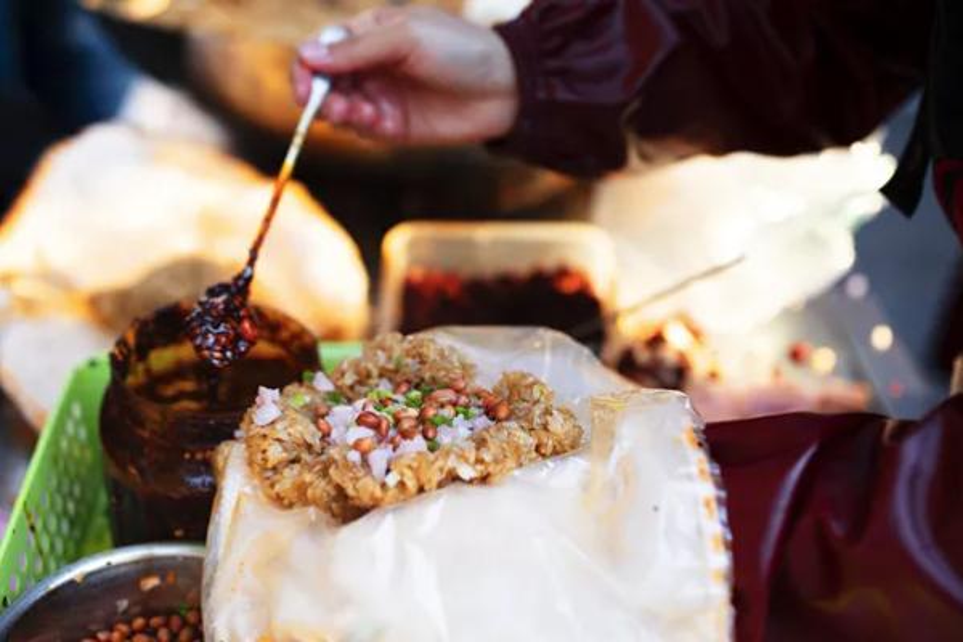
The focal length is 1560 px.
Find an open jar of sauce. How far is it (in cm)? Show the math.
Location: (182, 419)
Opposite edges: (111, 528), (255, 307)
Size in pixels = √((255 − 111)² + (528 − 307)²) = 264 px
Physical size ≈ 12.3 cm
Depth = focal length × physical size ÷ size in pixels = 1560 × 12.3 ÷ 264 = 72.7 cm
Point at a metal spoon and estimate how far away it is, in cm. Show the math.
Location: (228, 299)
Opposite edges: (209, 360), (341, 29)
Size in pixels = √((341 − 209)² + (360 − 29)²) = 356 px
Physical size ≈ 16.2 cm
Depth = focal length × physical size ÷ size in pixels = 1560 × 16.2 ÷ 356 = 71.0 cm
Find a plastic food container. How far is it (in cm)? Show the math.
Location: (496, 275)
Opposite edges: (381, 278), (613, 273)
Size in pixels = √((613 − 381)² + (278 − 273)²) = 232 px
Physical size ≈ 15.6 cm
Depth = focal length × physical size ÷ size in pixels = 1560 × 15.6 ÷ 232 = 104.9 cm
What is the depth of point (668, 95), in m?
0.829
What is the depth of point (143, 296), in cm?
91.3
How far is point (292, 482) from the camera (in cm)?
59.4
